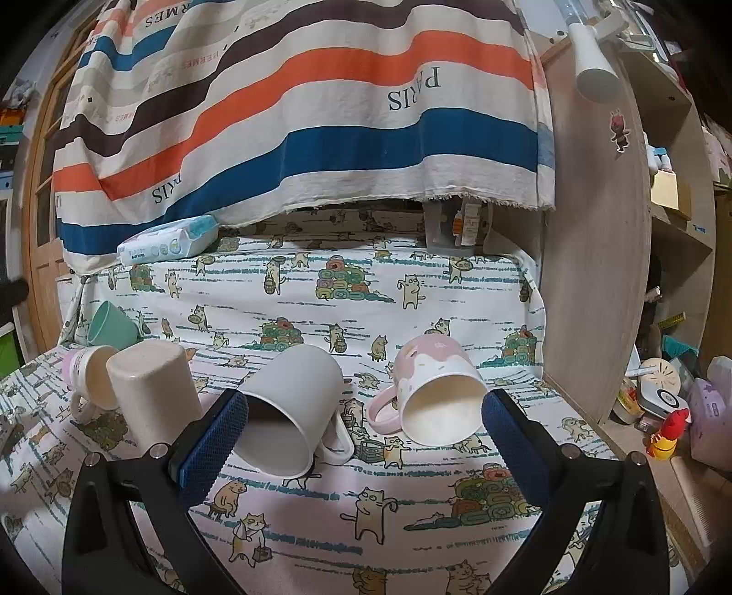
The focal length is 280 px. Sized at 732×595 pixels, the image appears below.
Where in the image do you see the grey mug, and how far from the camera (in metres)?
(290, 407), 0.182 metres

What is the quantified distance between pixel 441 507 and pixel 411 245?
39.2 centimetres

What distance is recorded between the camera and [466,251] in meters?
0.39

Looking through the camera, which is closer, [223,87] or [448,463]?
[448,463]

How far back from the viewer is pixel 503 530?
137mm

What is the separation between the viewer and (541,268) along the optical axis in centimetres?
38.5

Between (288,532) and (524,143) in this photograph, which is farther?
(524,143)

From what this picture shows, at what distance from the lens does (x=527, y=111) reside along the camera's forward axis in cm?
27.2

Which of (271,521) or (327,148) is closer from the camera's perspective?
(271,521)

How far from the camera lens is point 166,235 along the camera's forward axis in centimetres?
39.0

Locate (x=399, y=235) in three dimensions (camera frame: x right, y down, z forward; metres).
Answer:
(0.060, -0.131, 0.493)

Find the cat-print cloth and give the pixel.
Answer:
(320, 512)

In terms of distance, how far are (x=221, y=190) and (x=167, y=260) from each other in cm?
16.0

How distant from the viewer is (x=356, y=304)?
409mm

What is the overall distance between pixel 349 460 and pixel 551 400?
0.26 metres

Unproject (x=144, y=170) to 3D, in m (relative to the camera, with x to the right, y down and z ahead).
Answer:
(-0.468, -0.291, 0.400)

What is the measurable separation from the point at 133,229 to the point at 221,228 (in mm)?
241

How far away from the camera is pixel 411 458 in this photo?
0.23 m

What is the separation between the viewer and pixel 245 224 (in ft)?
1.50
